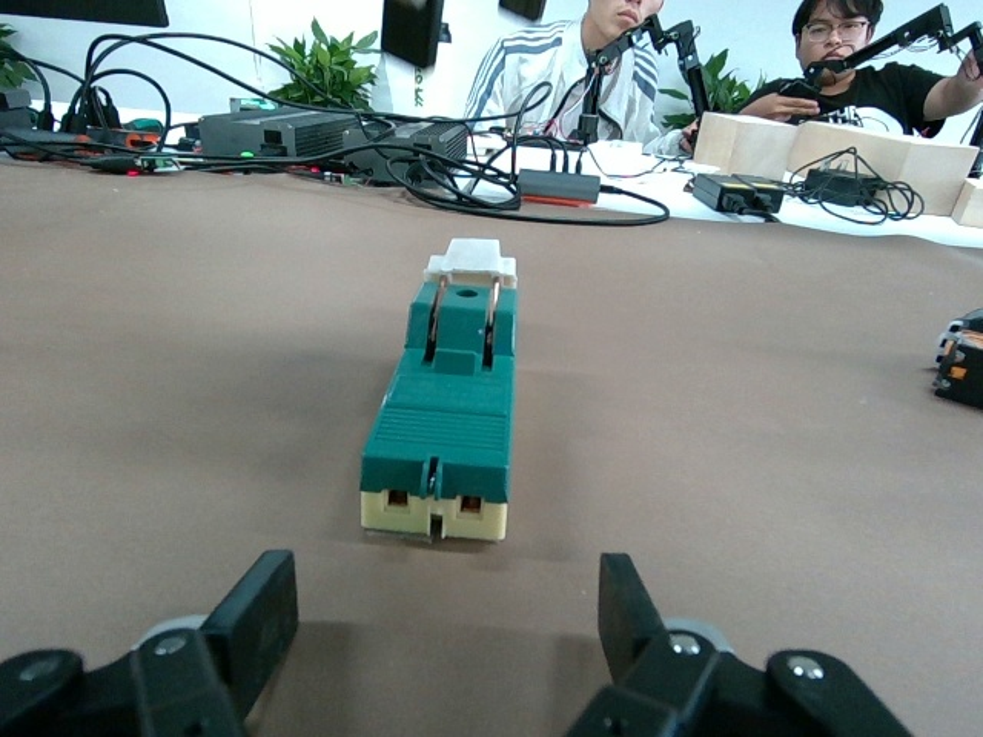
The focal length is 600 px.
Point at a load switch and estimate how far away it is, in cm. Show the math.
Position in the image: (444, 401)
Opposite edges: (389, 386), (514, 392)
Size in pixels = sqrt((514 - 389)^2 + (392 - 386)^2) = 125 px
Physical size ≈ 4.2 cm
Depth = focal length * physical size / size in pixels = 600 * 4.2 / 125 = 20.2 cm
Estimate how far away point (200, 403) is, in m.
0.239
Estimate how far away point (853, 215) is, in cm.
76.1
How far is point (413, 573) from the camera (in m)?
0.167
